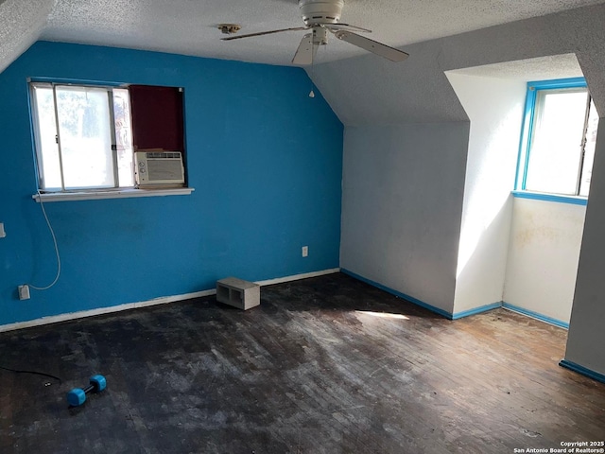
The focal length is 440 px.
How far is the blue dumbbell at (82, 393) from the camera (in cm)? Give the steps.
Edges: (67, 403), (106, 378)
Real size ≈ 26.2 cm
Apparent size = sqrt((106 - 67)^2 + (403 - 378)^2) = 46 px
Depth = focal length * real size / apparent size = 440 * 26.2 / 46 = 250.6 cm
